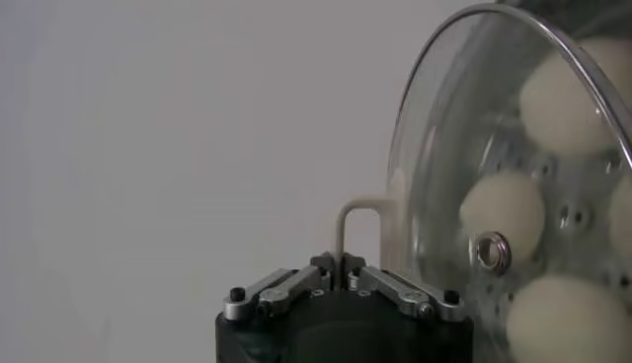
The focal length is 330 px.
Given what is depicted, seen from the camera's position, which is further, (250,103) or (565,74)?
(250,103)

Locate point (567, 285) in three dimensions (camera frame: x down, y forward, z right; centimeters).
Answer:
(6.7, 21.8, 16.9)

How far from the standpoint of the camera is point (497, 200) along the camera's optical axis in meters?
0.287

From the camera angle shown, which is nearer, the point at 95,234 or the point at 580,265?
the point at 580,265

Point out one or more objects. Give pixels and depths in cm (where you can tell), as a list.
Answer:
- round glass lid (434, 148)
- baozi (505, 213): 28.0 cm

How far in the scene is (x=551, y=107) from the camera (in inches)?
8.99

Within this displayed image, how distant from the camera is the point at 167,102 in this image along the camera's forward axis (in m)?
0.547

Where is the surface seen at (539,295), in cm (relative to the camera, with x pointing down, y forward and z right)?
(7.6, 22.6, 15.7)

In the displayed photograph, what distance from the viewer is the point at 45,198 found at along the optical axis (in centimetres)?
50.7

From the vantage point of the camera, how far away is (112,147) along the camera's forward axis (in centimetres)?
52.7

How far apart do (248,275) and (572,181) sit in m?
0.446

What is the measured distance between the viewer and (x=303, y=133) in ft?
1.912

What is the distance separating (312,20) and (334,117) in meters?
0.195

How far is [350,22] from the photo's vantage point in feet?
2.060

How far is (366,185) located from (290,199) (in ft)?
0.458

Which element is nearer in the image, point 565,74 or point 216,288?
point 565,74

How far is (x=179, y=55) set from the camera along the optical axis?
55.8 cm

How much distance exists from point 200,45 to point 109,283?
1.378ft
